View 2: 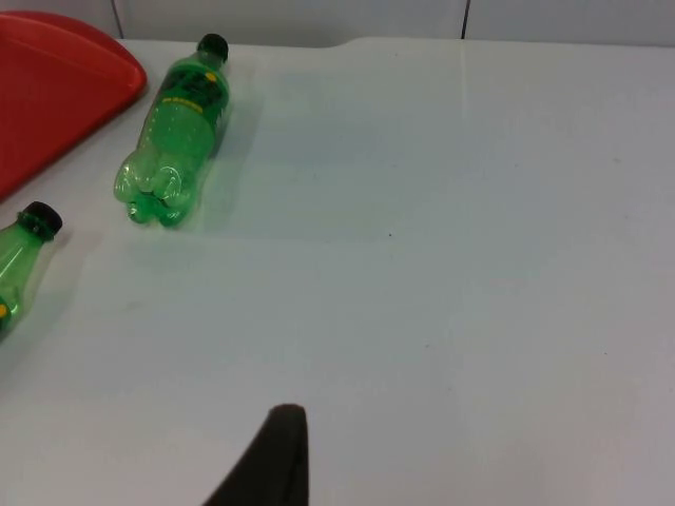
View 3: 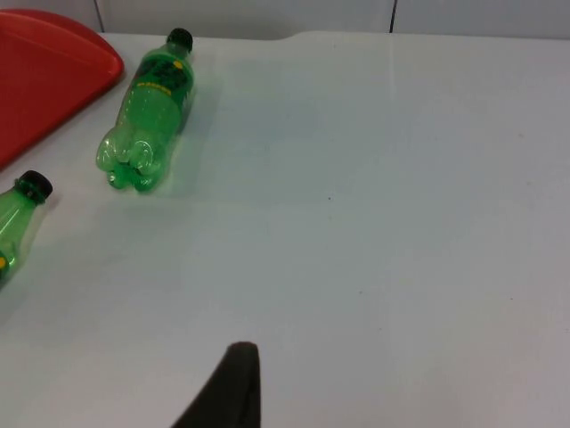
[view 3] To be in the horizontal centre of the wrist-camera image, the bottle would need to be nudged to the right.
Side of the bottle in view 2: left.
